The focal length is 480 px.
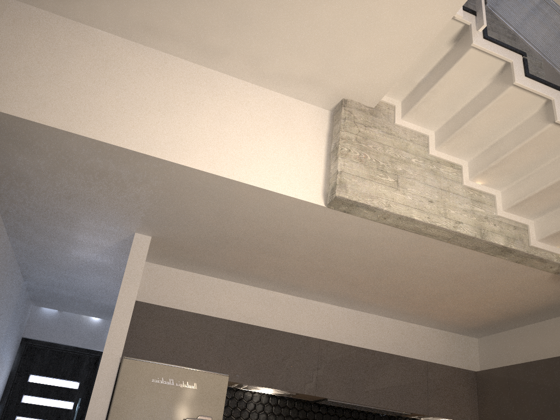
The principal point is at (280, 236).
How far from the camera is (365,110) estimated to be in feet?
11.6

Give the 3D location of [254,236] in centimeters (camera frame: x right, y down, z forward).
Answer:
(-21, 0, 386)

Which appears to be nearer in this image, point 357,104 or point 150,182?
point 150,182

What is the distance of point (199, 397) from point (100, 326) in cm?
375

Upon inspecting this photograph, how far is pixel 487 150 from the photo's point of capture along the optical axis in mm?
3494

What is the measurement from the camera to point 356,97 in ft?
11.4

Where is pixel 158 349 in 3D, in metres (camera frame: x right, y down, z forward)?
(-1.01, 0.94, 4.05)

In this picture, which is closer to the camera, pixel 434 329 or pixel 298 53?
pixel 298 53

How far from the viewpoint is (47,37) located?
303 centimetres

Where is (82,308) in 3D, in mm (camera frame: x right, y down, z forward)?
(-2668, 972, 6535)

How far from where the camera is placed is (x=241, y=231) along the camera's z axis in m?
3.81

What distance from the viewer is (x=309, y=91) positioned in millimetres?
3481

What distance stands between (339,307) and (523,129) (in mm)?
2675

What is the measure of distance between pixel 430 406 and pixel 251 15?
12.7ft

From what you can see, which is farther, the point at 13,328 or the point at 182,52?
the point at 13,328

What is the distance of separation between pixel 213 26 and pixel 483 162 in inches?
82.6

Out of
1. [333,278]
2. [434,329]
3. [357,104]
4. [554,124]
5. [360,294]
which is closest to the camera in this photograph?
[554,124]

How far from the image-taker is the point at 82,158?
10.2 feet

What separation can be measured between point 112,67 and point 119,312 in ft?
5.95

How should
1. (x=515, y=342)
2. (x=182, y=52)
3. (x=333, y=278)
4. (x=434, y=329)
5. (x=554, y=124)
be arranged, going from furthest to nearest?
1. (x=434, y=329)
2. (x=515, y=342)
3. (x=333, y=278)
4. (x=182, y=52)
5. (x=554, y=124)

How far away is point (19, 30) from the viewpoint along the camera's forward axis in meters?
2.98

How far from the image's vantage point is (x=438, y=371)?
4942 millimetres

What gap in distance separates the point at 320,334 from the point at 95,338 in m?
3.52
